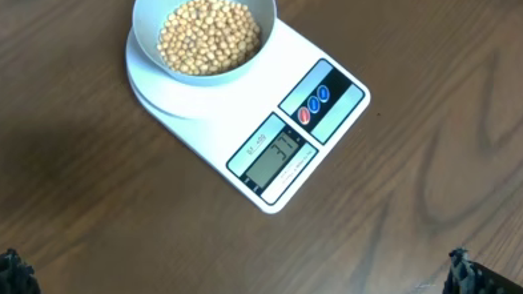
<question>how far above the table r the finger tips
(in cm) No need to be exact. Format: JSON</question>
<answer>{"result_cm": 29}</answer>
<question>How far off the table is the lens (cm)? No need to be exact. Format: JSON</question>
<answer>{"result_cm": 39}</answer>
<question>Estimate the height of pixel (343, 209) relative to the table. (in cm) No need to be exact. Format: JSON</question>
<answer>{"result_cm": 0}</answer>
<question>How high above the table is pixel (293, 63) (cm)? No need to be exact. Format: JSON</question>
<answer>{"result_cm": 2}</answer>
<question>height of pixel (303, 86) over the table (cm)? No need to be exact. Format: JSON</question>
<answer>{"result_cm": 2}</answer>
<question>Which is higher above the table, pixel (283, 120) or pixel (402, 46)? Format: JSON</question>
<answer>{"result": "pixel (283, 120)"}</answer>
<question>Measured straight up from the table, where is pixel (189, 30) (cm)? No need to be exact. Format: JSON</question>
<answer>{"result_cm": 5}</answer>
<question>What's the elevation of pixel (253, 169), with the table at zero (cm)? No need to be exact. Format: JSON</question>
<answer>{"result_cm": 2}</answer>
